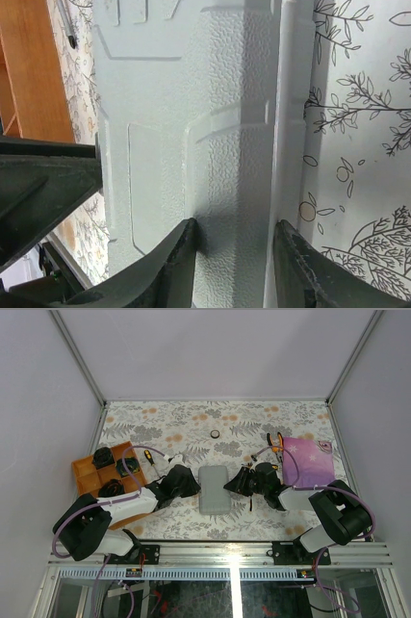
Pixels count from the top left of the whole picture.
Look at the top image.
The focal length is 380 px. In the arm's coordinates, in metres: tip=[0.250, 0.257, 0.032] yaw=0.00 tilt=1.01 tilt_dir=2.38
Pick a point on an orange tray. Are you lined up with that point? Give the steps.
Orange tray: pixel (13, 53)
Where the gripper would land if lowered vertically: (236, 229)
Error right in the picture ≈ -0.327 m
Error up in the picture ≈ 0.088 m
Picture right, in the arm's axes = (cos(yaw), sin(yaw)) = (cos(0.00), sin(0.00)) = (1.000, 0.000)
Picture up, in the arm's axes = (-sin(yaw), cos(yaw)) = (0.000, 1.000)
Move = error right * picture right + error up * picture up = -0.327 * (1.000, 0.000) + 0.088 * (0.000, 1.000) = (-0.327, 0.088) m
Target = tip + move = (0.250, 0.257) + (-0.327, 0.088) = (-0.077, 0.345) m
Distance to move = sqrt((-0.327)^2 + 0.088^2) = 0.339 m
Lined up (within 0.02 m)? 0.339 >= 0.02, so no
